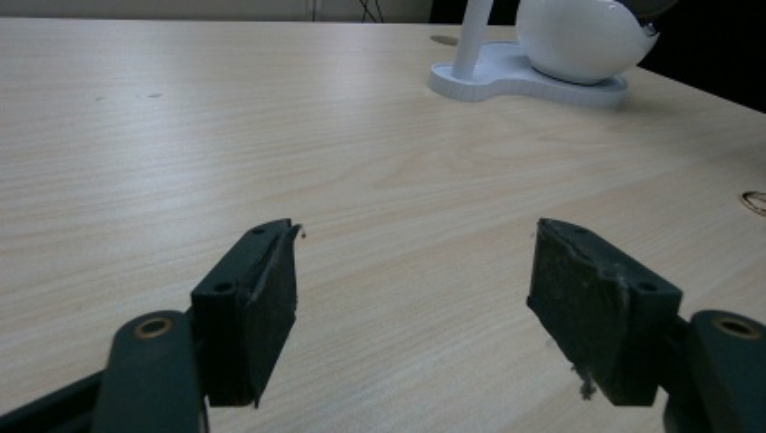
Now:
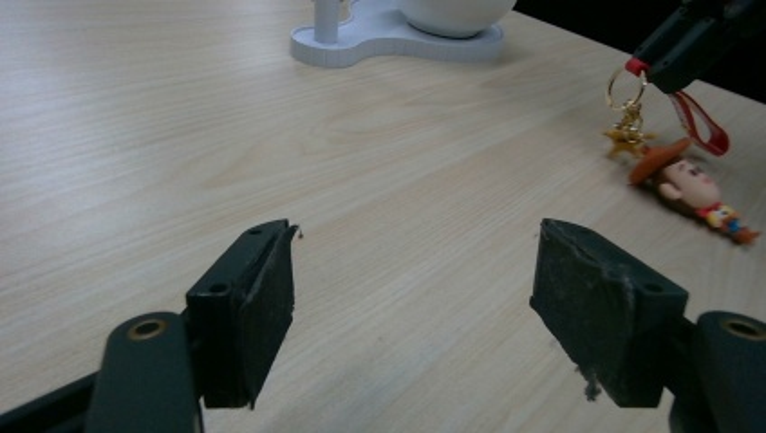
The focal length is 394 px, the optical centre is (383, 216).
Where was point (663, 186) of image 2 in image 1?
out of view
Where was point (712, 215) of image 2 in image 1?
out of view
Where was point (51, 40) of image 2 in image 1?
[238, 62]
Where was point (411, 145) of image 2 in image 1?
[548, 174]
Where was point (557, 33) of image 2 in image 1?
[679, 87]
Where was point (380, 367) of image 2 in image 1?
[551, 360]
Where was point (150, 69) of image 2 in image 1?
[314, 89]
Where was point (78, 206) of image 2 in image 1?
[277, 188]
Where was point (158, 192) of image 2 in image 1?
[336, 185]
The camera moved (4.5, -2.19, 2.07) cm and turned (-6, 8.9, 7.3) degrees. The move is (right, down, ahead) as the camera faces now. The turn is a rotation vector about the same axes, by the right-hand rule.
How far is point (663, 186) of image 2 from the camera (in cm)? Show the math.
Same point in image 1: out of view, so can't triangulate
Estimated depth ≈ 23.3 cm
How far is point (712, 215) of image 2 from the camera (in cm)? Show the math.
Same point in image 1: out of view, so can't triangulate
Estimated depth ≈ 22.2 cm
